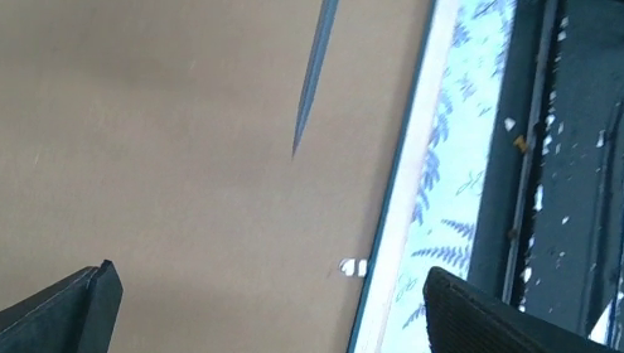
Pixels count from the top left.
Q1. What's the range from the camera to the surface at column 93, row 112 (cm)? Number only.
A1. 29.2

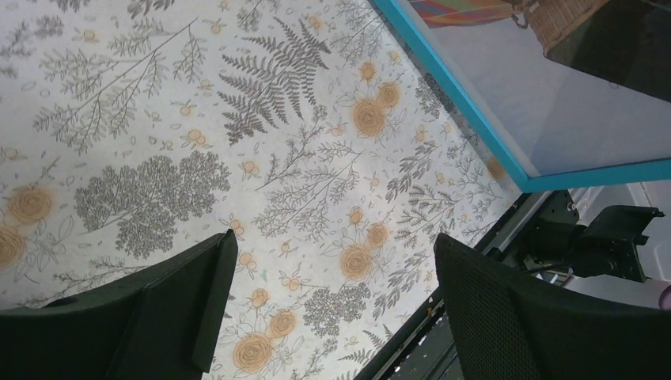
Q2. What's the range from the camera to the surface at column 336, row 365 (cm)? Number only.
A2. 39.1

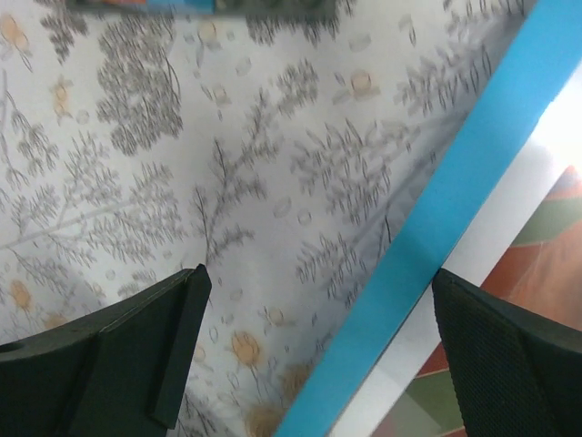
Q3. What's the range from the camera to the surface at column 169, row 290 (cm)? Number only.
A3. 11.8

